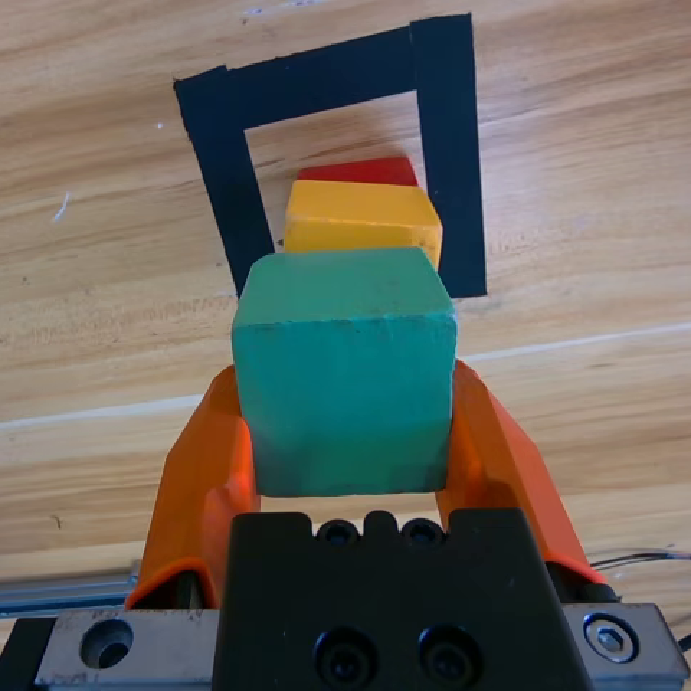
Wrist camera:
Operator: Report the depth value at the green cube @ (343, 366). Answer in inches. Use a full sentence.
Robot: From the viewpoint of this photo, the green cube @ (343, 366) is 4.1 inches away.
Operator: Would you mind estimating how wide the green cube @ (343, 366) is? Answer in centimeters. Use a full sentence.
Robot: The true width of the green cube @ (343, 366) is 4.0 centimeters.
